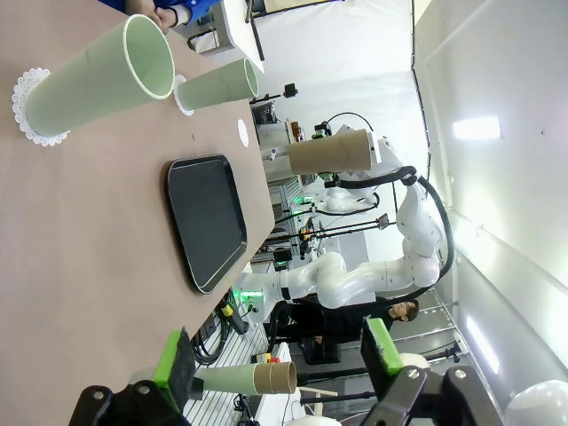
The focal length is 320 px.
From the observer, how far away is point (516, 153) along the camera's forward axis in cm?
232.8

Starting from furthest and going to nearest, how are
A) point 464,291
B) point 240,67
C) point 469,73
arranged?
point 464,291 > point 469,73 > point 240,67

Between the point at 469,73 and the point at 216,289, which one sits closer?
the point at 216,289

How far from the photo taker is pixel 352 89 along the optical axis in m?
3.29

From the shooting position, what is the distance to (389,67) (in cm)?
315.3

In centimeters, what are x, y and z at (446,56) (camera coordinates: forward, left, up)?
(311.6, -199.8, 193.2)

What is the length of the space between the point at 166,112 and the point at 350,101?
3.15m

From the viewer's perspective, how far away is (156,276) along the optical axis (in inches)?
18.50

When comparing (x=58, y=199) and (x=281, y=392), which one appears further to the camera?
(x=281, y=392)

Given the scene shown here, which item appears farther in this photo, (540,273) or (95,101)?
(540,273)

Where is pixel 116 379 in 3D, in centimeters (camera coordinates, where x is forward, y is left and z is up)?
(32.2, 19.6, -19.4)

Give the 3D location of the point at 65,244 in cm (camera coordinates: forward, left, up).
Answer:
(29.6, 23.2, -2.8)

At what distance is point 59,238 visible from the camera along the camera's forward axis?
0.29m

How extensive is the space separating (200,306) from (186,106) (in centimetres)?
42.7

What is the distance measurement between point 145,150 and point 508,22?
9.889 ft

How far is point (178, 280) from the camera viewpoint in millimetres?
537

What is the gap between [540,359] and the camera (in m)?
2.10

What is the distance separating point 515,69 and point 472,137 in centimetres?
110.0

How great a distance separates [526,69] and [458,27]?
1.15 meters

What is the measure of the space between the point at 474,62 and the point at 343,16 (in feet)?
4.75

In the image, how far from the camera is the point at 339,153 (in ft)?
2.08

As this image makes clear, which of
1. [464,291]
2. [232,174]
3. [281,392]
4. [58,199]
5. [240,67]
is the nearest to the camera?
[58,199]

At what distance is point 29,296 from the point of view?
0.763 feet
